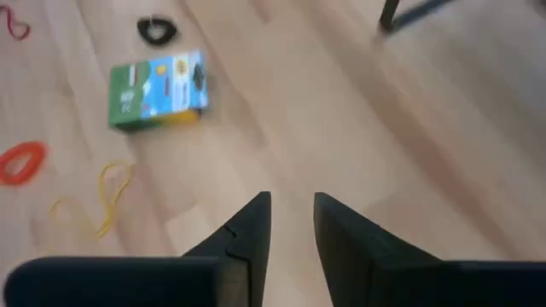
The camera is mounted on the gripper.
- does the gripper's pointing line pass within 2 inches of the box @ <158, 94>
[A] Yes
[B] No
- B
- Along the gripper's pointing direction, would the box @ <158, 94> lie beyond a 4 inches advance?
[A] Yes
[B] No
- A
